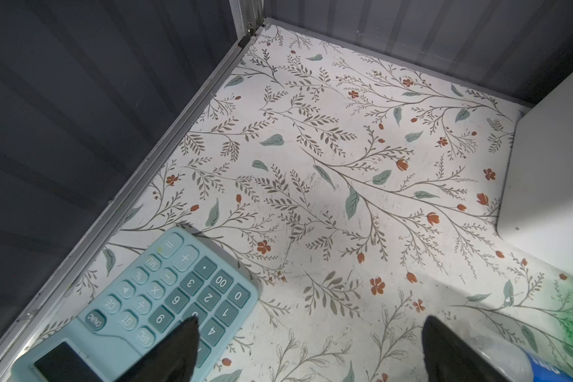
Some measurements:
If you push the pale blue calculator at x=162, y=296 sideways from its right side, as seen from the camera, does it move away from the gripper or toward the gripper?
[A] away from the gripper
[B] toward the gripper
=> A
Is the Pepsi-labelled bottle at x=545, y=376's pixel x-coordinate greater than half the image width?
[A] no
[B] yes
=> B
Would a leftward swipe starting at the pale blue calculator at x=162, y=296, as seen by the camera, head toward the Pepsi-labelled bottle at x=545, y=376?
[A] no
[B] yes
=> A
